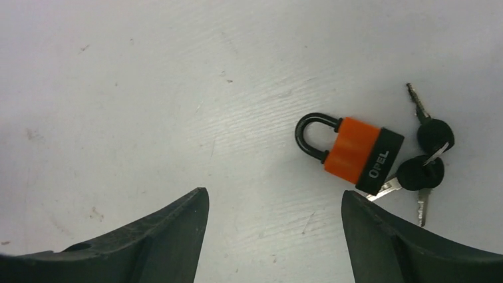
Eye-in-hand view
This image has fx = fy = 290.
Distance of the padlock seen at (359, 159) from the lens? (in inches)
roughly 7.8 in
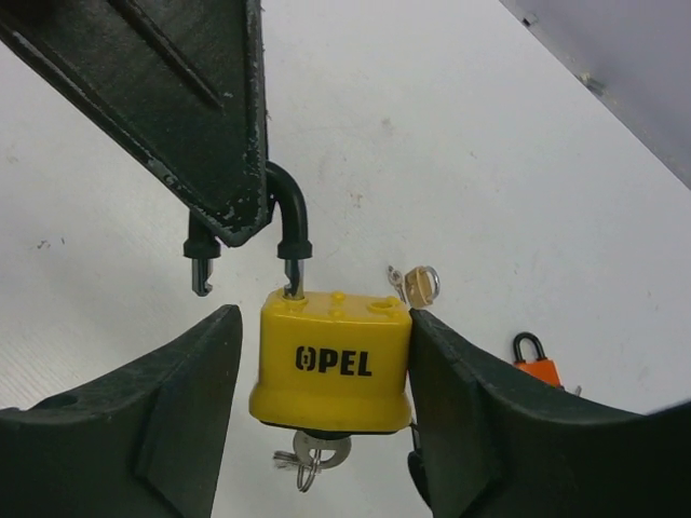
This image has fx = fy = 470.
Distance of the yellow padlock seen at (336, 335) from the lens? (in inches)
roughly 5.1 in
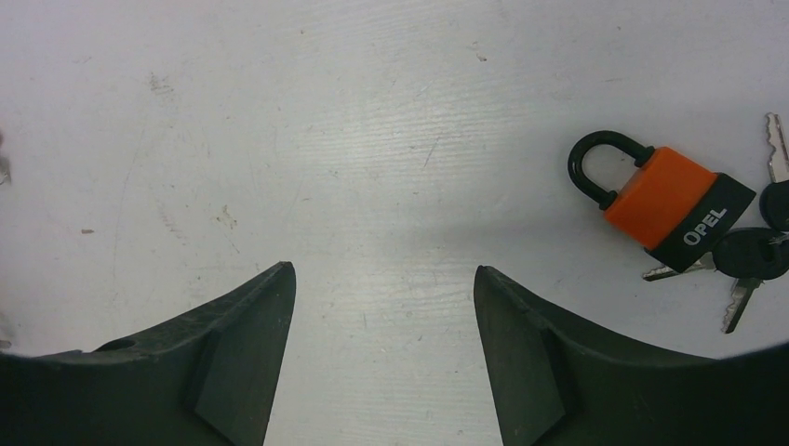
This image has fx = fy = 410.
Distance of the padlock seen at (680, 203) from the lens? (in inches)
roughly 7.0 in
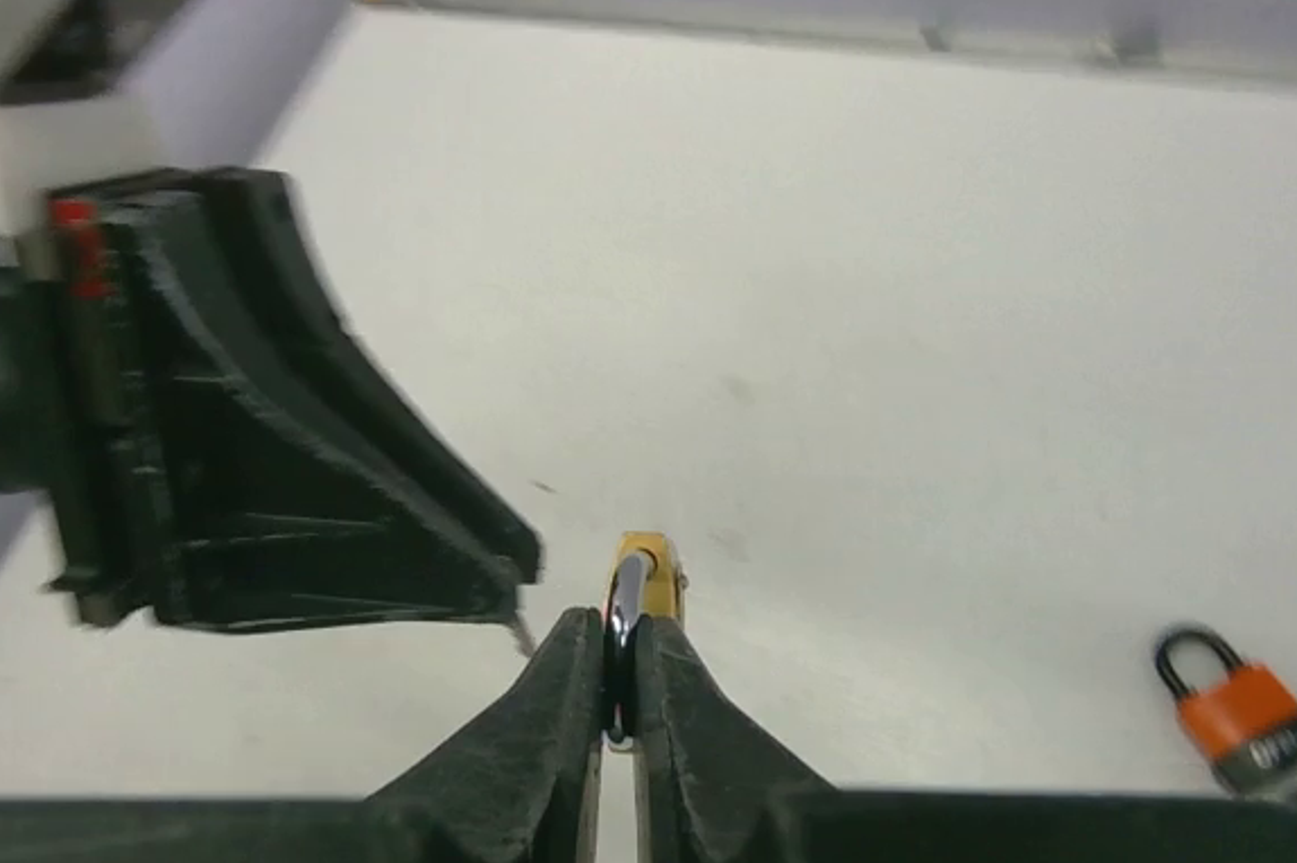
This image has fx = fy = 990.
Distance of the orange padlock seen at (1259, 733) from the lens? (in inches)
roughly 15.8 in
